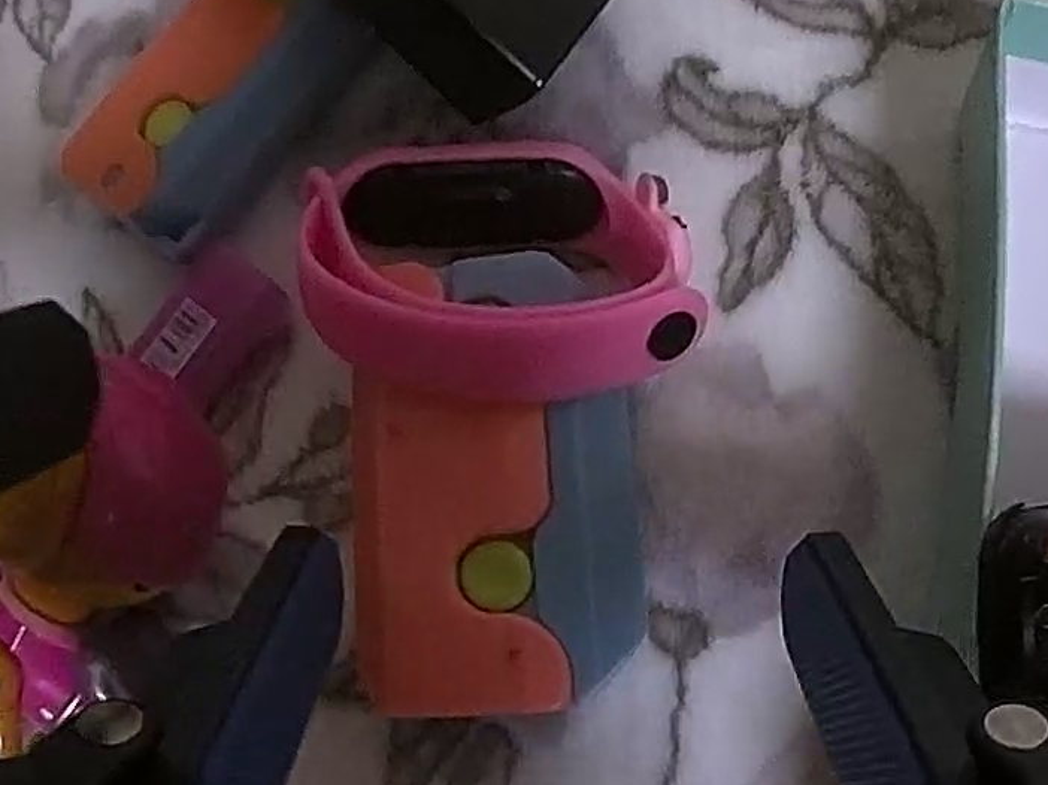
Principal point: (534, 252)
xyz of the pink wristband relative to the camera, in cm, axes x forward, y left, z up. -> (14.0, 0.9, 0.5)
